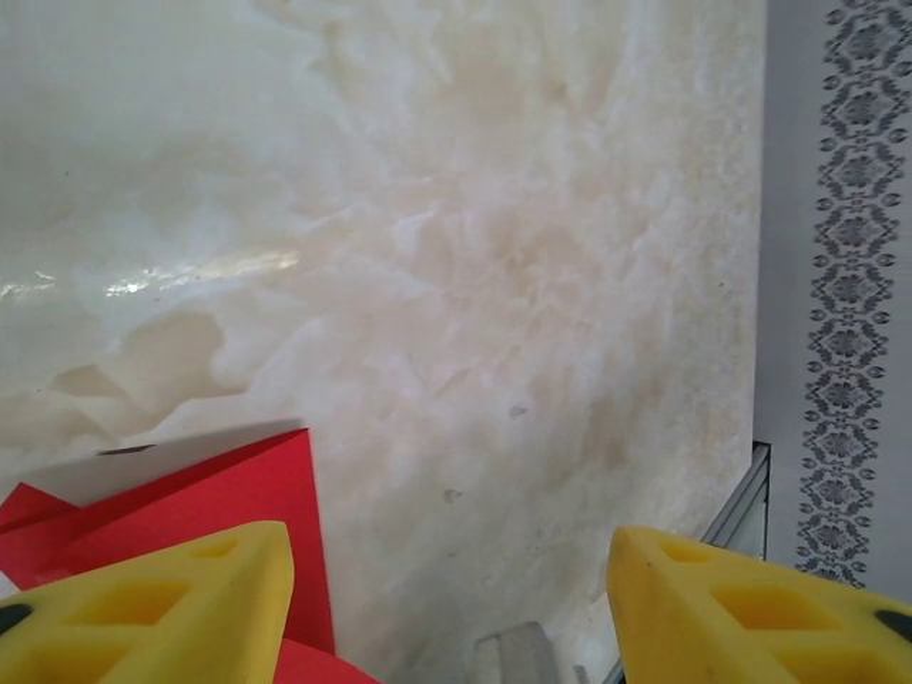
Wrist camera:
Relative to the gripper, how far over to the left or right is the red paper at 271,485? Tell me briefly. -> Close to 2.1 inches left.
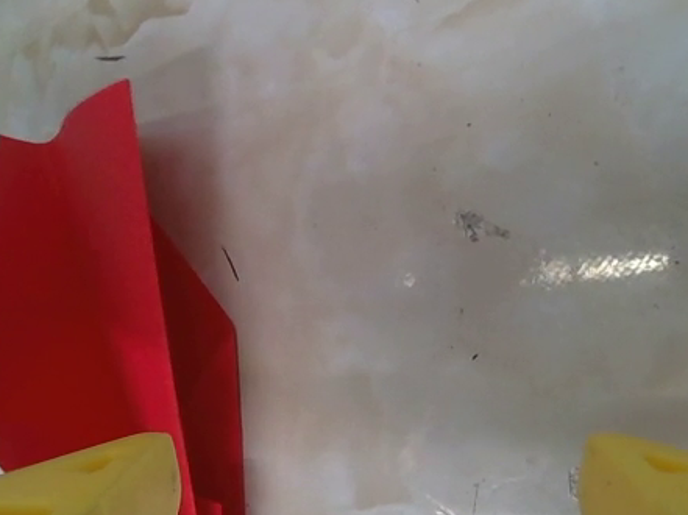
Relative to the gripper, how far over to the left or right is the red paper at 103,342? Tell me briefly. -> Close to 2.9 inches left.
